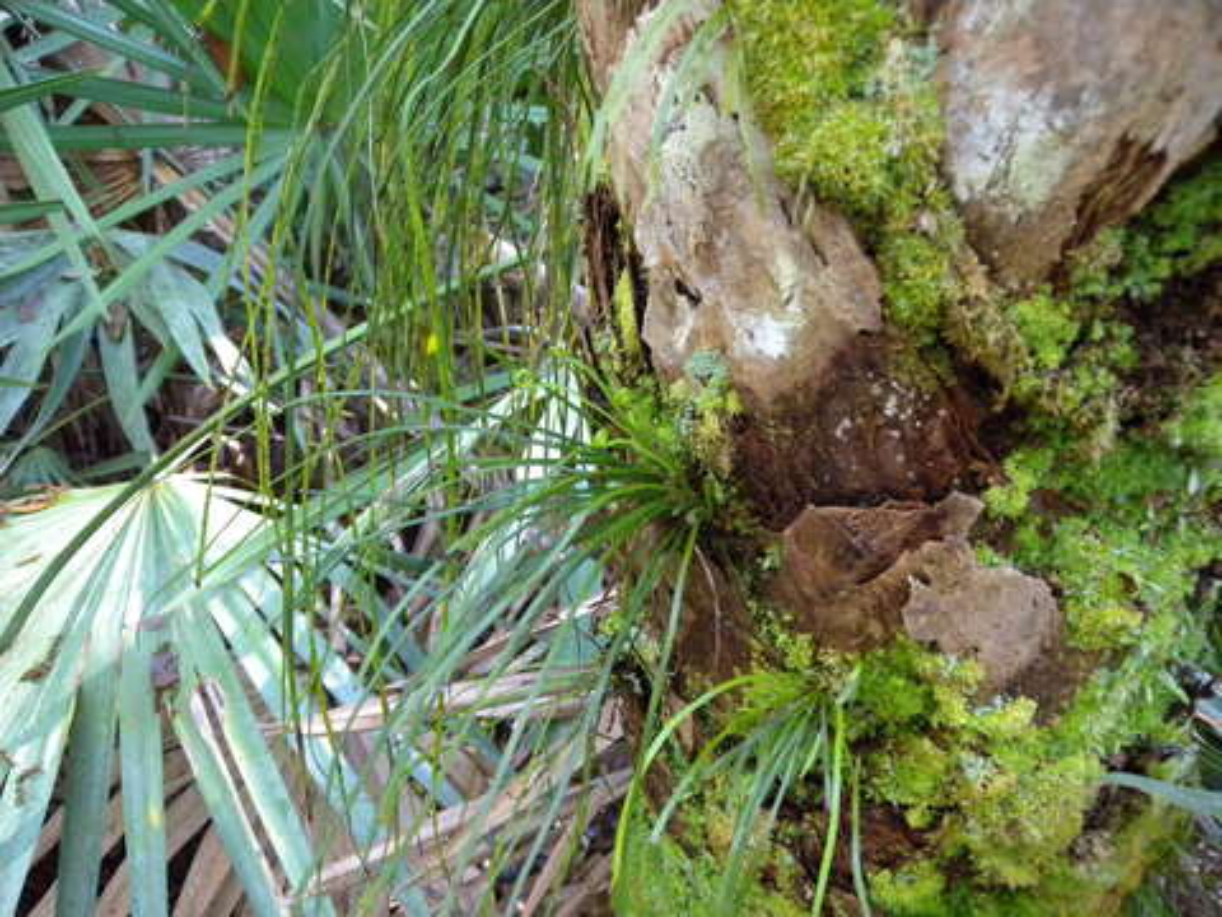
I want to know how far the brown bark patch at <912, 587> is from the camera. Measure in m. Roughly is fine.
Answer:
The camera is 0.55 meters from the brown bark patch at <912, 587>.
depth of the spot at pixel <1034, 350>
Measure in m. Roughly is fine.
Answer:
About 0.51 meters from the camera.
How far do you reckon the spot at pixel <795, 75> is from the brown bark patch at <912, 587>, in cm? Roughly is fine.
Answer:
~22 centimeters
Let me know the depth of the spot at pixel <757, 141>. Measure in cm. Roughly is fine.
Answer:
The spot at pixel <757, 141> sits about 54 centimeters away.
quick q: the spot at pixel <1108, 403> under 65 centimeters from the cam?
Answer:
yes
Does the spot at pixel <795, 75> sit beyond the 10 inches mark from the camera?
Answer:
yes
